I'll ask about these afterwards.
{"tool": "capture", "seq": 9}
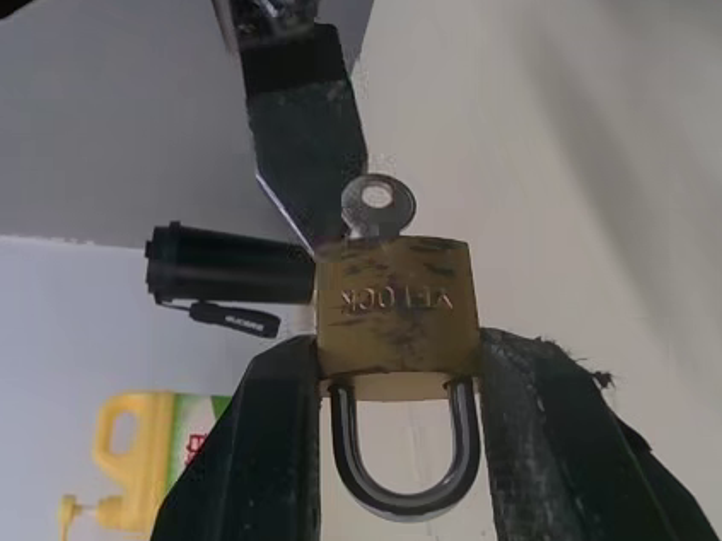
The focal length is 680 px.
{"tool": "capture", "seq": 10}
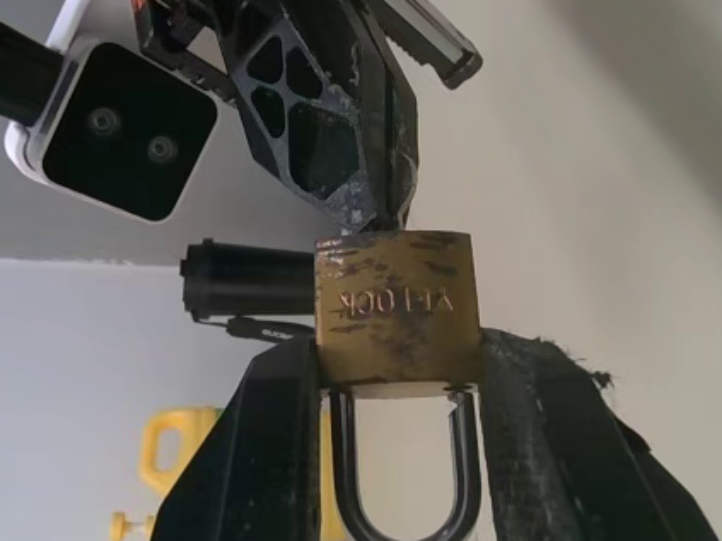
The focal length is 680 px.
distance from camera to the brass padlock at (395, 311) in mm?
95

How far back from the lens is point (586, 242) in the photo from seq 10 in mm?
257

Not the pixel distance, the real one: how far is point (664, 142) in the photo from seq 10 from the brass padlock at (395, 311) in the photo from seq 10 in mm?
155

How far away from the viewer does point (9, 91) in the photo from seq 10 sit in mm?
159

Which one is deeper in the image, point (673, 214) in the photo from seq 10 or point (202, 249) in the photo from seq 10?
point (202, 249) in the photo from seq 10

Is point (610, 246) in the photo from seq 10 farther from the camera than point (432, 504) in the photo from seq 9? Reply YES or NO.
YES

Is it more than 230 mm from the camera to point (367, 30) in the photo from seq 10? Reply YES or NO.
NO

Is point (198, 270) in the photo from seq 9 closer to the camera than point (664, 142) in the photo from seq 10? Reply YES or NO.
NO

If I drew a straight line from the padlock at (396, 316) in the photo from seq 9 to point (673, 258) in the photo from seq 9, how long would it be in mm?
136

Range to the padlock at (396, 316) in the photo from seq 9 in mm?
95

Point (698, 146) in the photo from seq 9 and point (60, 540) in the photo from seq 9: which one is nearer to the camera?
point (698, 146) in the photo from seq 9

